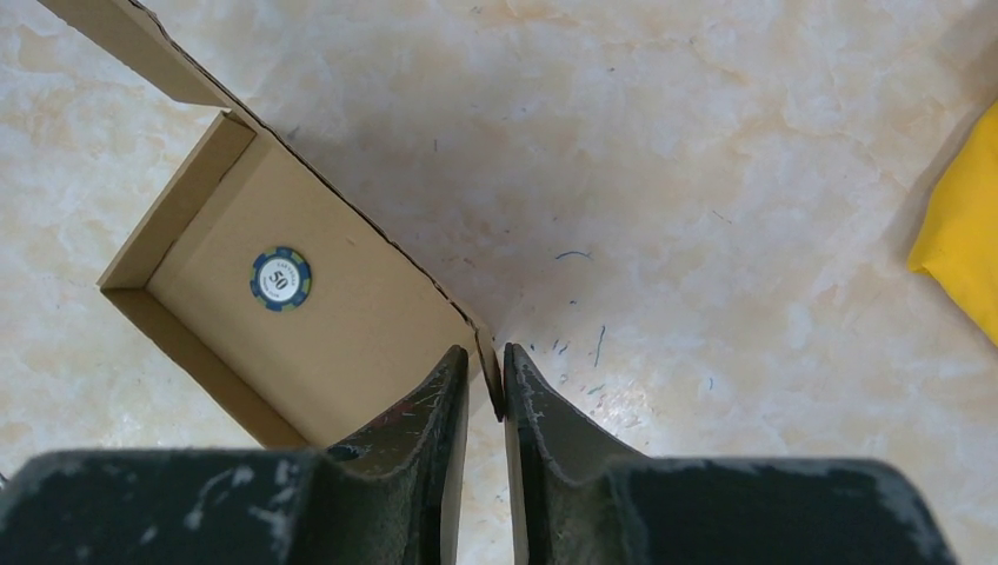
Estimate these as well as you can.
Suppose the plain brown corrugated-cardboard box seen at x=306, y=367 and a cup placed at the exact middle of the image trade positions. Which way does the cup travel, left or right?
Left.
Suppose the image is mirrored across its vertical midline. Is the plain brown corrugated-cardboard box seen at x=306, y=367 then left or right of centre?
Right.
